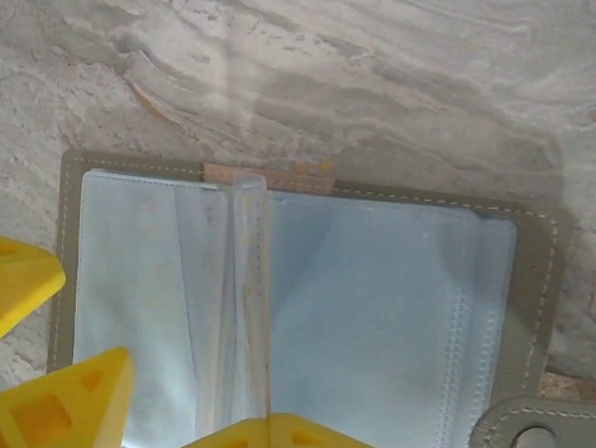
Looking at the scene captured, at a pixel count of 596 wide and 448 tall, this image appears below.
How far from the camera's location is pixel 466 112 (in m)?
0.13

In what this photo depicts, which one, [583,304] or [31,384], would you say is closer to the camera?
[31,384]

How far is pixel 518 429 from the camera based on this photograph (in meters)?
0.12

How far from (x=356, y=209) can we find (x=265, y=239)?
28 millimetres

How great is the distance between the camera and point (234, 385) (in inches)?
6.06

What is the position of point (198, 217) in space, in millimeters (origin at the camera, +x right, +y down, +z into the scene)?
(-32, -2, 157)

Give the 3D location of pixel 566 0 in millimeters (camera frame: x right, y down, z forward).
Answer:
(62, -51, 121)

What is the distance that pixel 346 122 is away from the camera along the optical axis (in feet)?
0.46

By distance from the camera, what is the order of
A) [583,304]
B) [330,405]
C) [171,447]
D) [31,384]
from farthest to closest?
[171,447] → [330,405] → [583,304] → [31,384]

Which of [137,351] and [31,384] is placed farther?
[137,351]

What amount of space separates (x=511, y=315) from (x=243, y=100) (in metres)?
0.10

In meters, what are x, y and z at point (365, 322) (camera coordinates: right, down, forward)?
(0.019, 0.027, 0.138)

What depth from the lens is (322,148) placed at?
143 mm

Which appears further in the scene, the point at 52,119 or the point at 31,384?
the point at 52,119

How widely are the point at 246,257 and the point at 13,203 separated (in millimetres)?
106

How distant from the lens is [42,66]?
0.18 m

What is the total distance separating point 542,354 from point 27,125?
0.616ft

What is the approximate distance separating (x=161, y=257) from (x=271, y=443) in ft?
0.32

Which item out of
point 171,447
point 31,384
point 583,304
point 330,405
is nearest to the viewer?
point 31,384

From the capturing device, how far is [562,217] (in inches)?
4.85

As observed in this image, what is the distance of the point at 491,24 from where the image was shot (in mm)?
127

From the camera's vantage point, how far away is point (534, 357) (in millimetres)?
127

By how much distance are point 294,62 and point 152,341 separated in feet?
0.33
